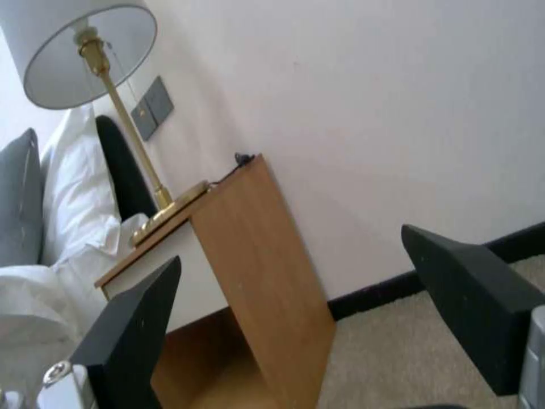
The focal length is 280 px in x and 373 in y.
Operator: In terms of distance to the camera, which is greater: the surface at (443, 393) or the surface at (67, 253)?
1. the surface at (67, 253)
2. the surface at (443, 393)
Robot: 1
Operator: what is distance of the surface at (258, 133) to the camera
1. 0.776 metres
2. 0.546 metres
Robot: 1
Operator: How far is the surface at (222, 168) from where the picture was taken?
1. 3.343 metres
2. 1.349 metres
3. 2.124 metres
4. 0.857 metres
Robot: 4
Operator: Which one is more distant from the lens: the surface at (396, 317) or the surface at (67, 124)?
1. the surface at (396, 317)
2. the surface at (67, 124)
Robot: 2
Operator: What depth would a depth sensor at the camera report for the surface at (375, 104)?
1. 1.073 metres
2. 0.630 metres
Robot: 2
